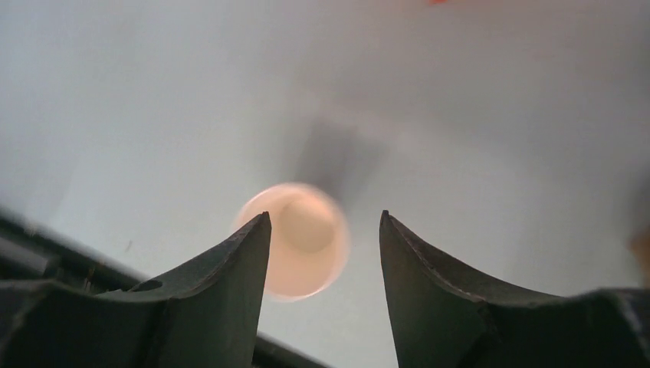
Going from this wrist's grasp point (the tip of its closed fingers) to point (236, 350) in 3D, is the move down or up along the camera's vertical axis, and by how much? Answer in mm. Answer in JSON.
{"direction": "down", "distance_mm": 31}

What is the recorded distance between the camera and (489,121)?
0.34 m

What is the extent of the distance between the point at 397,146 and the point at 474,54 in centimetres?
12.6

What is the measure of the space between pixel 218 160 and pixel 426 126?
0.753 ft

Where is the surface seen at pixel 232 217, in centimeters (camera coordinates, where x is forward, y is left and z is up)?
(36.7, 10.6, -3.7)

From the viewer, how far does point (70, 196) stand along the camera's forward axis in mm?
384

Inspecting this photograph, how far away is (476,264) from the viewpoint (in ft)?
1.13

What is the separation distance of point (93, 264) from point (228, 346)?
38.9 cm

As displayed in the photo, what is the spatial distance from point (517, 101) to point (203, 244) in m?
0.37

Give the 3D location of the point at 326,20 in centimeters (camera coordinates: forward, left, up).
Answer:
(35.9, 0.1, 17.9)

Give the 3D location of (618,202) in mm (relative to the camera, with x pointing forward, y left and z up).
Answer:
(334, -296, -18)

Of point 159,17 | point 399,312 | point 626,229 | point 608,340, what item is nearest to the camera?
point 608,340

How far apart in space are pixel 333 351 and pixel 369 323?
0.166 feet

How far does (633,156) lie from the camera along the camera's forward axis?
0.33 metres

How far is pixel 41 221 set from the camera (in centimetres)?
38.6

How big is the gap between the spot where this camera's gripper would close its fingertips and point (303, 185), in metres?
0.21

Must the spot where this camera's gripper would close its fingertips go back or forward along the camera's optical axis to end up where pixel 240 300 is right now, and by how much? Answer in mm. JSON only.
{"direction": "back", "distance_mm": 52}

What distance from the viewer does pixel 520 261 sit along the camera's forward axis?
34.2 centimetres

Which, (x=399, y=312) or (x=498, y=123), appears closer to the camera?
(x=399, y=312)

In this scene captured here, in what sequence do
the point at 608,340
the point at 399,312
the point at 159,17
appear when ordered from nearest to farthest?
1. the point at 608,340
2. the point at 399,312
3. the point at 159,17

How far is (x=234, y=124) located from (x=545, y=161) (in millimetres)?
332

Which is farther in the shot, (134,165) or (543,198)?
(134,165)

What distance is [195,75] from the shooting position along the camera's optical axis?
37.1 cm

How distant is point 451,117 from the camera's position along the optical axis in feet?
1.14

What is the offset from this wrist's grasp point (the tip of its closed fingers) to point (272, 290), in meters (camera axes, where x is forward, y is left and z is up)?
(0.106, 0.041, -0.065)

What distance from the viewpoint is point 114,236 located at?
379mm

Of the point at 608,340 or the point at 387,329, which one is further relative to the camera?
the point at 387,329
